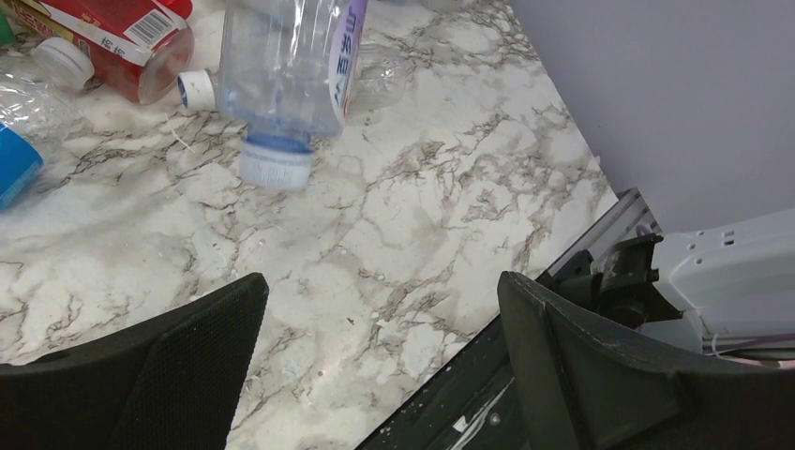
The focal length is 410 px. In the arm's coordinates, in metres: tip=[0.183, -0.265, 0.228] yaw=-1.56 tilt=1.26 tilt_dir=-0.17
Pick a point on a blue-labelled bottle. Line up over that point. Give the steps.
Blue-labelled bottle: at (291, 41)
Spot straight below the gripper: (258, 330)
Error right in the image ≈ -0.041 m, after correcting for the viewing angle (in raw pixels, the point is right of the landing spot)
Error up in the image ≈ 0.090 m
Image right, in the arm's axes = (cos(yaw), sin(yaw)) = (cos(-1.56), sin(-1.56)) = (0.011, -1.000)
Image up, in the arm's axes = (-sin(yaw), cos(yaw)) = (1.000, 0.011)
Move = error right * image right + error up * image up = -0.041 * (0.011, -1.000) + 0.090 * (1.000, 0.011) = (0.090, 0.042) m
Target = tip + move = (0.183, -0.265) + (0.090, 0.042) = (0.273, -0.223) m
Length of the move = sqrt(0.090^2 + 0.042^2) = 0.099 m
Lined up before moving (within 0.02 m)? 0.099 >= 0.02, so no
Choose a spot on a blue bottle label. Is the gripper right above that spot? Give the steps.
Blue bottle label: at (346, 39)
Spot straight below the gripper: (258, 330)
Error right in the image ≈ -0.021 m, after correcting for the viewing angle (in raw pixels, the point is right of the landing spot)
Error up in the image ≈ 0.096 m
Image right, in the arm's axes = (cos(yaw), sin(yaw)) = (cos(-1.56), sin(-1.56)) = (0.011, -1.000)
Image up, in the arm's axes = (-sin(yaw), cos(yaw)) = (1.000, 0.011)
Move = error right * image right + error up * image up = -0.021 * (0.011, -1.000) + 0.096 * (1.000, 0.011) = (0.096, 0.022) m
Target = tip + move = (0.183, -0.265) + (0.096, 0.022) = (0.279, -0.243) m
Length of the move = sqrt(0.096^2 + 0.022^2) = 0.098 m
Lined up (within 0.02 m)? 0.098 >= 0.02, so no
